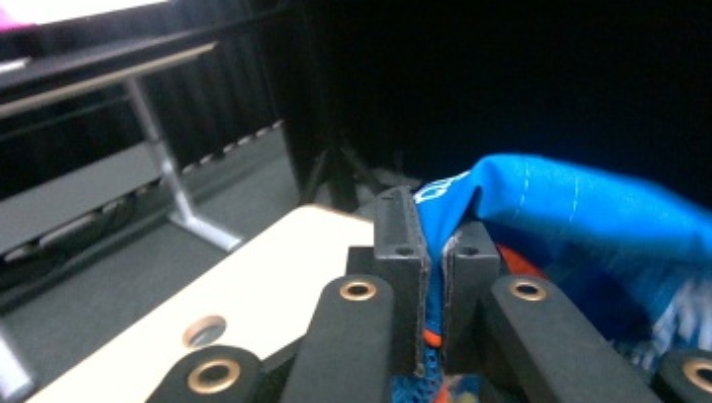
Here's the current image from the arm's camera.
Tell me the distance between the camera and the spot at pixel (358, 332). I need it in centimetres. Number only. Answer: 6.2
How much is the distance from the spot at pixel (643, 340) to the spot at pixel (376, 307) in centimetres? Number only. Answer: 7.5
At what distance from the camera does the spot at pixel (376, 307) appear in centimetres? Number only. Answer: 6.8
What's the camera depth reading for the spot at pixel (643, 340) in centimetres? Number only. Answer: 9.9
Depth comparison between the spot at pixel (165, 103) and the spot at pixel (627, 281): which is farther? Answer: spot at pixel (165, 103)
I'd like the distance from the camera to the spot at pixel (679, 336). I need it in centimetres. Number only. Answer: 9.4
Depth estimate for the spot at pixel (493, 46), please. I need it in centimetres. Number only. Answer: 122.7
